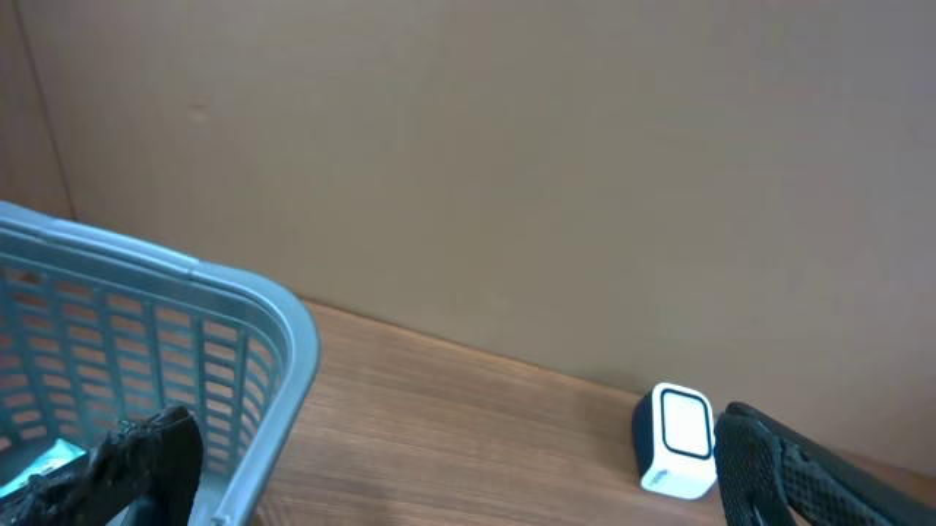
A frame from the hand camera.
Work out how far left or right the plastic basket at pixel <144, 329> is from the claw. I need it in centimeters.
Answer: Left: 23.8 centimetres.
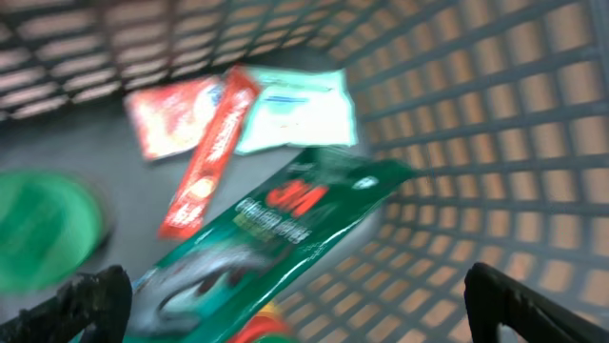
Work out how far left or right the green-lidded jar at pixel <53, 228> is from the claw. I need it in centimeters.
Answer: Left: 13.9 centimetres.
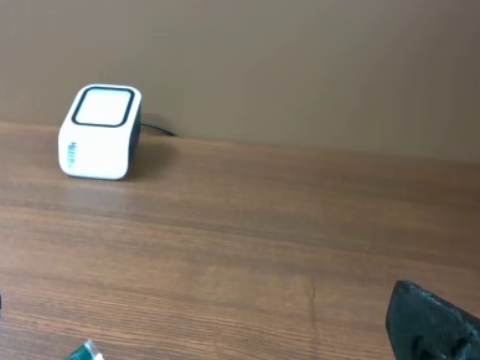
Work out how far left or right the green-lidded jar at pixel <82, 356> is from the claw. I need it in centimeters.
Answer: Left: 7.8 centimetres.
